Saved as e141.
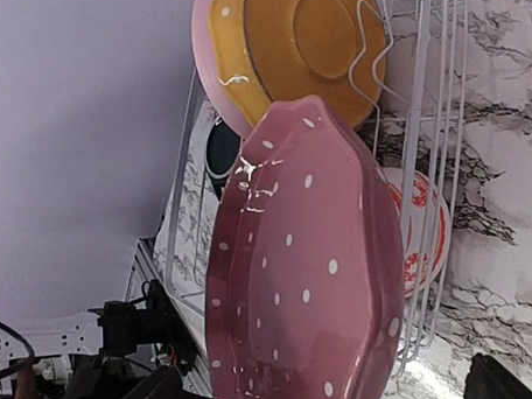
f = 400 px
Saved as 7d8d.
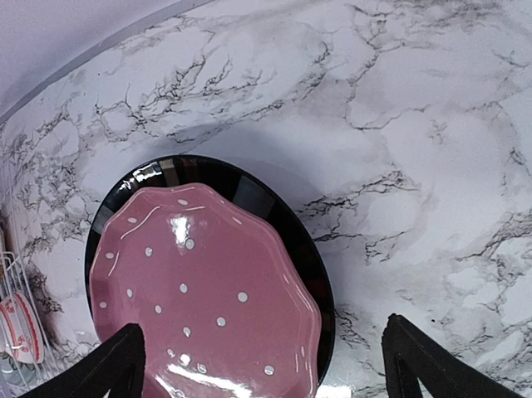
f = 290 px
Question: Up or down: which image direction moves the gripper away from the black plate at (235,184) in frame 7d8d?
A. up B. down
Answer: B

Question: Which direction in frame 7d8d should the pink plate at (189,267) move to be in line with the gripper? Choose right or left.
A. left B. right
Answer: B

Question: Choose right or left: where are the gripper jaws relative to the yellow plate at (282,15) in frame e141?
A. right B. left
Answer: A

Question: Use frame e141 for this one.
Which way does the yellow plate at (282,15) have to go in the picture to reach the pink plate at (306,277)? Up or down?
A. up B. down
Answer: B

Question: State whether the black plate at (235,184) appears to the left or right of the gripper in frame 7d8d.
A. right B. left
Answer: B

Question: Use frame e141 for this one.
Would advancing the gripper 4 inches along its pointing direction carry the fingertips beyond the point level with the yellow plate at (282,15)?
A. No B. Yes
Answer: A

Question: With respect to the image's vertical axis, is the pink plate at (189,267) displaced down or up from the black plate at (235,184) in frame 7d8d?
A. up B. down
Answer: B

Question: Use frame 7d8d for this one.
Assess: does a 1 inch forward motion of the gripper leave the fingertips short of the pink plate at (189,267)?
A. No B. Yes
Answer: B

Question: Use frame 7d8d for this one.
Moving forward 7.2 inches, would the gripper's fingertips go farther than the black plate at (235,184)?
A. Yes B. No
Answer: A

